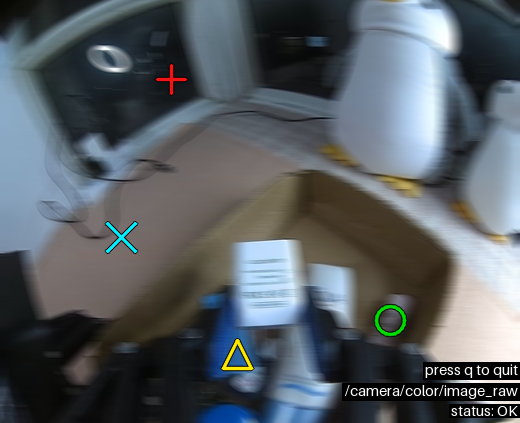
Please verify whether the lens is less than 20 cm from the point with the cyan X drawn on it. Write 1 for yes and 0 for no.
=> 0
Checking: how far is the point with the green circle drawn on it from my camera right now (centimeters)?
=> 13.1
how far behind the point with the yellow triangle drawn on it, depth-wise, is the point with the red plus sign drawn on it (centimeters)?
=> 31.4
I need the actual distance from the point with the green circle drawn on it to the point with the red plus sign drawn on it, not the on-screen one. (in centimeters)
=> 61.9
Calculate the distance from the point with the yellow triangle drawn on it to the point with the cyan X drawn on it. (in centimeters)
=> 24.3
